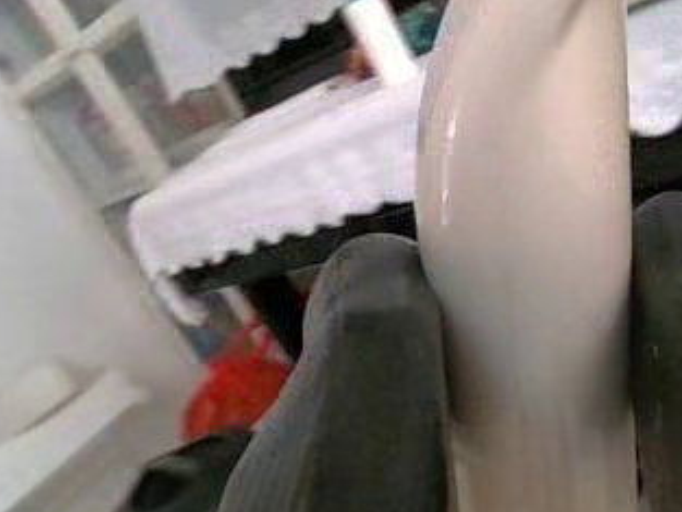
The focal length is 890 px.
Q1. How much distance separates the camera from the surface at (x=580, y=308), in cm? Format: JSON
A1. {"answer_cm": 8.0}

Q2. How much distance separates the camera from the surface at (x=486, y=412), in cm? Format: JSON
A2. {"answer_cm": 9.0}

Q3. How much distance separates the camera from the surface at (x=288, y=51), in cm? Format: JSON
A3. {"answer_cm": 126.1}

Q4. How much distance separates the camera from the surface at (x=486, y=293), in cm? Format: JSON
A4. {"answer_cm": 8.1}

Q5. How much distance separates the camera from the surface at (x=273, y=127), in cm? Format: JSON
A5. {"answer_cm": 114.0}

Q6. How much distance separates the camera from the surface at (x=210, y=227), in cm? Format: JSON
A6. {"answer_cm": 113.2}

